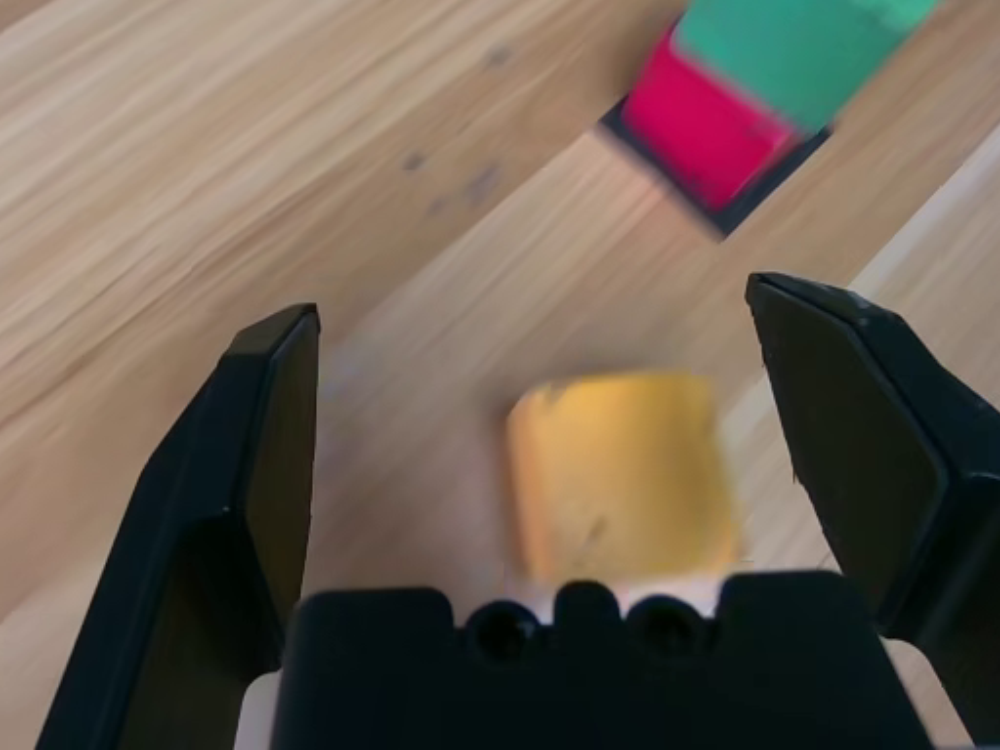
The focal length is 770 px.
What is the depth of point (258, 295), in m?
0.198
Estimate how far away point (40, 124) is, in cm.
21.2
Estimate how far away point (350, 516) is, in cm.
18.0
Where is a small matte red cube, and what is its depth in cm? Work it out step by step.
Location: (711, 135)
Opposite edges: (641, 78), (760, 177)
Size in pixels = √((760 - 641)² + (177 - 78)²) = 155 px
Real size ≈ 4.0 cm
Distance = focal length × real size / size in pixels = 770 × 4.0 / 155 = 19.9 cm
